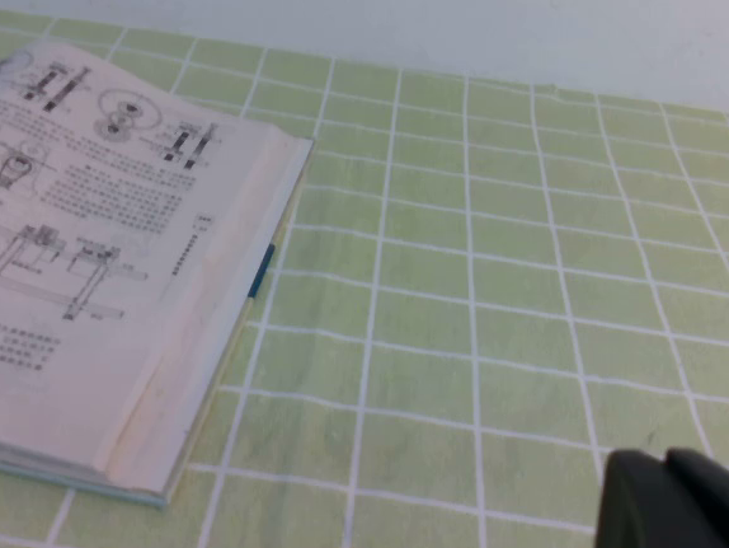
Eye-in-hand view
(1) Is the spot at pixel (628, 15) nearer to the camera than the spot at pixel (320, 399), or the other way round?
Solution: In this photo, of the spot at pixel (320, 399) and the spot at pixel (628, 15), the one closer to the camera is the spot at pixel (320, 399).
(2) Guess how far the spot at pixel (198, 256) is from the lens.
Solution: The range from the camera to the spot at pixel (198, 256) is 35.8 cm.
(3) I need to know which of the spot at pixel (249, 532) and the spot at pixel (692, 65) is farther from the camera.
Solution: Depth comparison of the spot at pixel (249, 532) and the spot at pixel (692, 65): the farther is the spot at pixel (692, 65).
